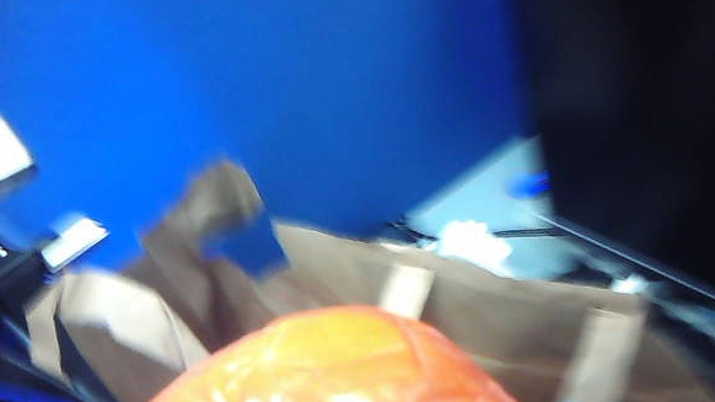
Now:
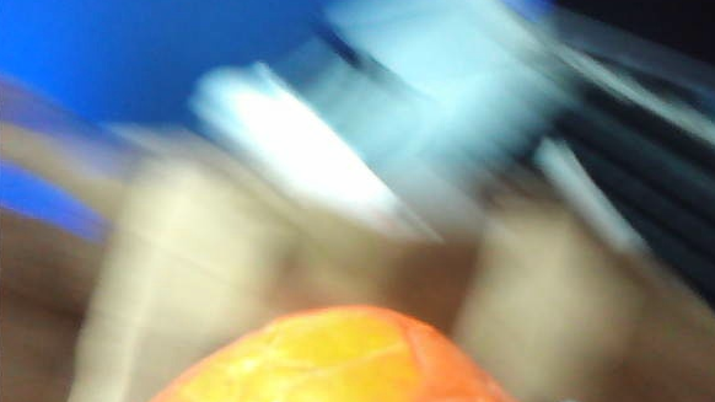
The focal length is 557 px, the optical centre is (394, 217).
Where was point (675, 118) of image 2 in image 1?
[695, 318]
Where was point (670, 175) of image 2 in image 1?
[693, 363]
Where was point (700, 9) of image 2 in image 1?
[699, 243]
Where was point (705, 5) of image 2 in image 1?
[702, 241]
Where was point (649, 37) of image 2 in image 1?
[666, 257]
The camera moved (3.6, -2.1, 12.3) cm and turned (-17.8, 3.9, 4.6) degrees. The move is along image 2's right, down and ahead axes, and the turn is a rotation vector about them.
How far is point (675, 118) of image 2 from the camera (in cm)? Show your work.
In image 1: (695, 318)
Lens distortion: small
With the camera's turn undone = (695, 318) rotated by (17.8, -3.9, -4.6) degrees = (647, 121)
Shift in x = 647 - 675 = -28 px
Pixels from centre = 647 - 394 = 253 px
Depth = (focal length * move right - pixels from centre * move ahead) / shift = (557 * 3.6 - 253 * 12.3) / (-28) = (2005.2 - 3111.9) / (-28) = -1106.7 / (-28) = 39.5 cm
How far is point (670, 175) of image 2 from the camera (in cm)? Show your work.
In image 1: (693, 363)
Lens distortion: small
With the camera's turn undone = (693, 363) rotated by (17.8, -3.9, -4.6) degrees = (642, 164)
Shift in x = 642 - 670 = -28 px
Pixels from centre = 642 - 394 = 248 px
Depth = (focal length * move right - pixels from centre * move ahead) / shift = (557 * 3.6 - 248 * 12.3) / (-28) = (2005.2 - 3050.4) / (-28) = -1045.2 / (-28) = 37.3 cm
